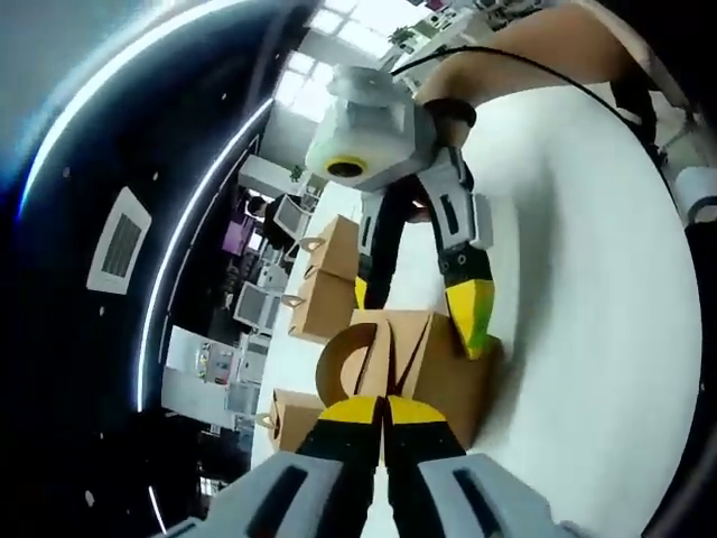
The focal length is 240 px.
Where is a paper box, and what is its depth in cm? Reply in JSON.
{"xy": [322, 305], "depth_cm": 34.3}
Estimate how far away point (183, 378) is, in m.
3.387
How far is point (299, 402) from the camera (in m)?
0.318
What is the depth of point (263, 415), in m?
0.318
